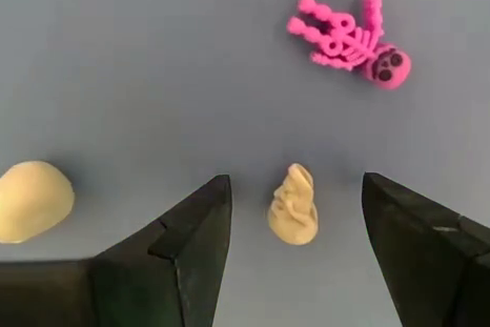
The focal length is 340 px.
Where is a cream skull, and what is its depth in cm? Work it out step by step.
Location: (21, 201)
Edges: (2, 176), (34, 235)
Apparent size = sqrt((34 - 2)^2 + (235 - 176)^2) = 67 px
Actual size: about 1.8 cm
Distance from the camera = focal length * actual size / apparent size = 340 * 1.8 / 67 = 9.1 cm
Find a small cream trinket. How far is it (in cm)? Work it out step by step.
Location: (293, 206)
Edges: (293, 164), (293, 244)
Apparent size = 244 - 164 = 80 px
Actual size: about 2.5 cm
Distance from the camera = focal length * actual size / apparent size = 340 * 2.5 / 80 = 10.6 cm
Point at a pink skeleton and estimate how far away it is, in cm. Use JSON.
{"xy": [349, 43], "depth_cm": 8.8}
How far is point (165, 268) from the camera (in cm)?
5.5
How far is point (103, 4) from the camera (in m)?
0.092
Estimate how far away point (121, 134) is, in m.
0.103
